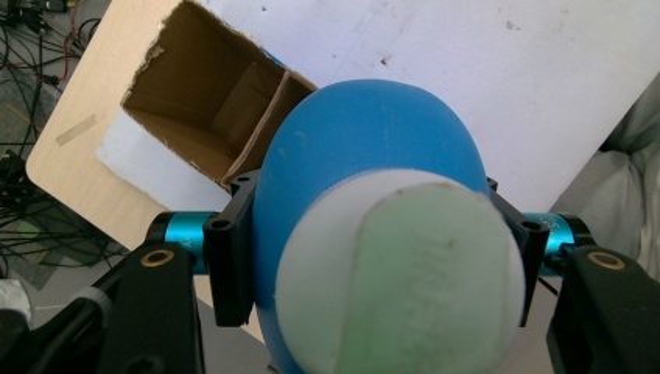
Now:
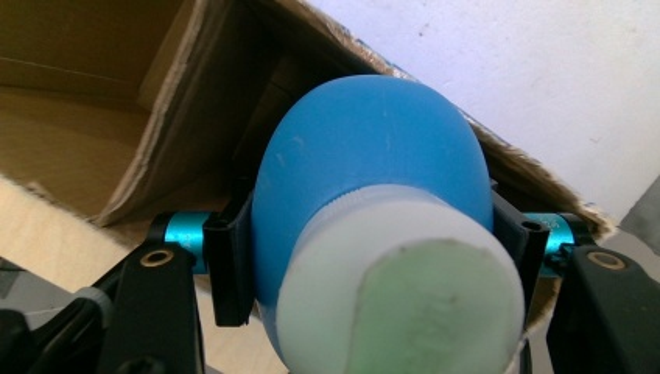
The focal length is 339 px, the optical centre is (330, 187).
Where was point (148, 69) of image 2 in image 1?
[221, 107]
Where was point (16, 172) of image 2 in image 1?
[184, 156]
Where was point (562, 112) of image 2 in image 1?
[489, 153]
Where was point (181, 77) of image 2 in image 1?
[266, 119]
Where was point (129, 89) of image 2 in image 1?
[209, 119]
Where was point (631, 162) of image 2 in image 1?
[537, 189]
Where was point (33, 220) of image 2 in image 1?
[124, 203]
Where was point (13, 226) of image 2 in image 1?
[110, 206]
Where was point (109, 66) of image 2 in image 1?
[203, 105]
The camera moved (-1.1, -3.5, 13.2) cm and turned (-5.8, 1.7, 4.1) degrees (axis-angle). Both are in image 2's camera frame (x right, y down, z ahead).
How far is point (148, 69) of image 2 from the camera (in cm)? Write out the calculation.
In image 1: (221, 107)
Lens distortion: small
Corrected for the turn = (221, 107) rotated by (5.8, -1.7, -4.1) degrees = (200, 78)
Disparity in x = 200 - 148 = 52 px
Pixels from centre = 200 - 330 = -130 px
Depth = (focal length * move right - pixels from centre * move ahead) / disparity = (339 * (-1.1) - (-130) * 13.2) / 52 = (-372.9 - (-1716)) / 52 = 1343.1 / 52 = 25.8 cm
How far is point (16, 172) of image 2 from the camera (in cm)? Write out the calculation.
In image 1: (184, 156)
Lens distortion: small
Corrected for the turn = (184, 156) rotated by (5.8, -1.7, -4.1) degrees = (167, 132)
Disparity in x = 167 - 16 = 151 px
Pixels from centre = 167 - 330 = -163 px
Depth = (focal length * move right - pixels from centre * move ahead) / disparity = (339 * (-1.1) - (-163) * 13.2) / 151 = (-372.9 - (-2151.6)) / 151 = 1778.7 / 151 = 11.8 cm
